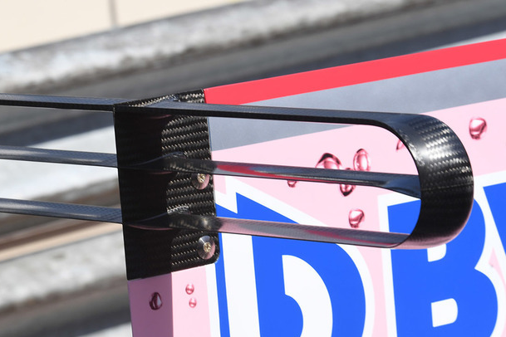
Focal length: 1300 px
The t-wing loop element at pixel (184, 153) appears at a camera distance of 37.8in.
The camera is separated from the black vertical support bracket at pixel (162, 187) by 37.8in.
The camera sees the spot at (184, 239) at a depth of 38.7in.
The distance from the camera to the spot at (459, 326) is 41.4in.
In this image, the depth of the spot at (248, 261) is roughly 39.2in.
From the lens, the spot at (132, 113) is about 36.7in away.
